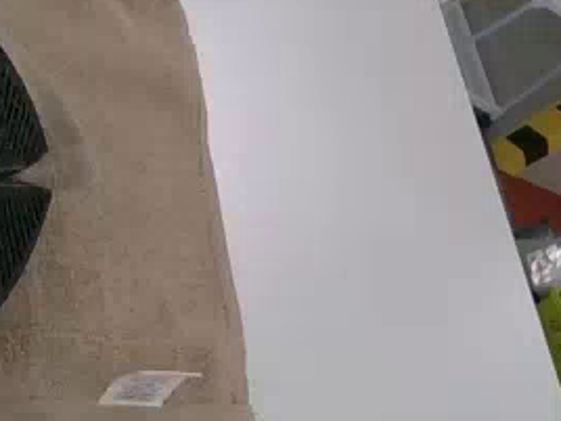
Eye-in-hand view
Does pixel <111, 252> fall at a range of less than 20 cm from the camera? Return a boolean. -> false
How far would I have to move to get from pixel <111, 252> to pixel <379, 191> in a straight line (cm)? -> ~20.3 cm
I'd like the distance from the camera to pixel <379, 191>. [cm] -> ~48.7 cm
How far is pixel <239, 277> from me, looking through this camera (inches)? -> ~14.8 in
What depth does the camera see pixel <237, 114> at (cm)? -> ~43.1 cm
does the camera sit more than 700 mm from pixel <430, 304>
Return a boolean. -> false
